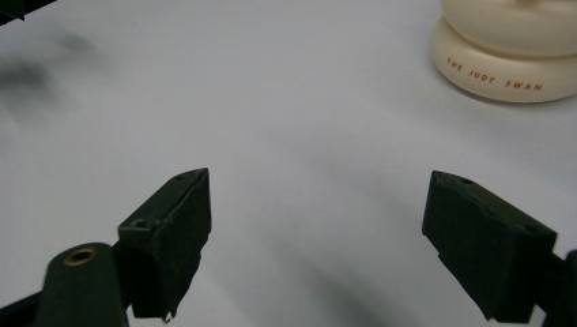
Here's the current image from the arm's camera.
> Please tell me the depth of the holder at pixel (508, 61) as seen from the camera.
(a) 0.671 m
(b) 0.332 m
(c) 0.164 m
c
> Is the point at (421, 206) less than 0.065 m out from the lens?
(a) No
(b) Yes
a
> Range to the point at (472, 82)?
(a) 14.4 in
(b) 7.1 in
b
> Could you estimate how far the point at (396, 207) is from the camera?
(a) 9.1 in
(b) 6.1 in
b
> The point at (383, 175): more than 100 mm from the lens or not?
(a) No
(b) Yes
b
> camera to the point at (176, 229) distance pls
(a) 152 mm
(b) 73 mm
b
